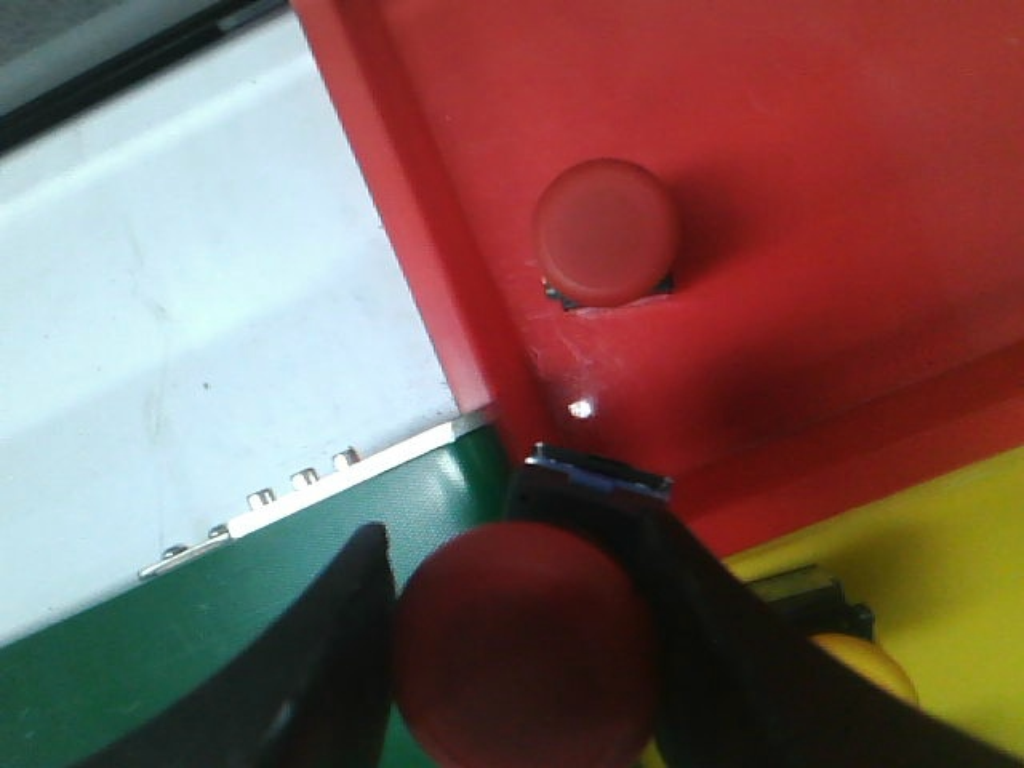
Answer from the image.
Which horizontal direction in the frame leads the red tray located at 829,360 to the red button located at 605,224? left
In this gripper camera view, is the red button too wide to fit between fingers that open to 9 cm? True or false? false
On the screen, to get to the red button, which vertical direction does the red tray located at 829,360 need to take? up
